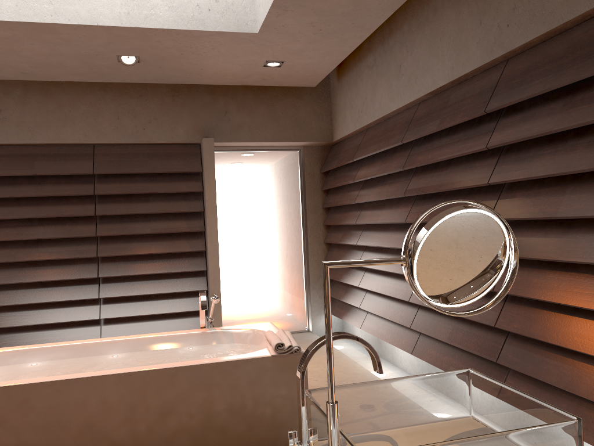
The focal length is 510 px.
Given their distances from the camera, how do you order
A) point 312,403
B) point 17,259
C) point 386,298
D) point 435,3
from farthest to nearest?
point 17,259
point 386,298
point 435,3
point 312,403

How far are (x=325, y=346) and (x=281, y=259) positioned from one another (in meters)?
1.09

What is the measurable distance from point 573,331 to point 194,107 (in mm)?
3870

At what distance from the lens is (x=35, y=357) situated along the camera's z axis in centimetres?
308

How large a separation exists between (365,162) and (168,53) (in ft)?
6.14

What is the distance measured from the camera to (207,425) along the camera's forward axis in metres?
2.55

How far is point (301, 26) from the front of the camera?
3.48m

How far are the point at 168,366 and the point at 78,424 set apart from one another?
471mm

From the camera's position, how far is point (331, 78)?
5313 millimetres

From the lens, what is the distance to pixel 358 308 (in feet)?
15.9

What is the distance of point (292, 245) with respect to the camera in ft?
18.1

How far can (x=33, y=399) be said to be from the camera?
2353mm

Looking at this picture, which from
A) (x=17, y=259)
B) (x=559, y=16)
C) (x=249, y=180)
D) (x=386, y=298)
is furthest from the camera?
(x=249, y=180)

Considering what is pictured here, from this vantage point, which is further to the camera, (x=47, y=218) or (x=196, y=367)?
(x=47, y=218)

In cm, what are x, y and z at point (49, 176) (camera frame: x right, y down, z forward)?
(-226, -43, 469)

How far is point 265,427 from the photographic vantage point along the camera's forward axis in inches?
103

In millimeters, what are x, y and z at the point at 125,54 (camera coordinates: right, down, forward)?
(-1289, -1267, 3869)

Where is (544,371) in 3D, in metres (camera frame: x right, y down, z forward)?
(1.16, 0.70, 2.40)

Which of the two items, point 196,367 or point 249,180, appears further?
point 249,180

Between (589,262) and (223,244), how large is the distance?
12.4 feet

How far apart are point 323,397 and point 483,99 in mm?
2204

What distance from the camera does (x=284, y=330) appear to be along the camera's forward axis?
5.49 m

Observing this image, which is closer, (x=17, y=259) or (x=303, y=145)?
(x=17, y=259)
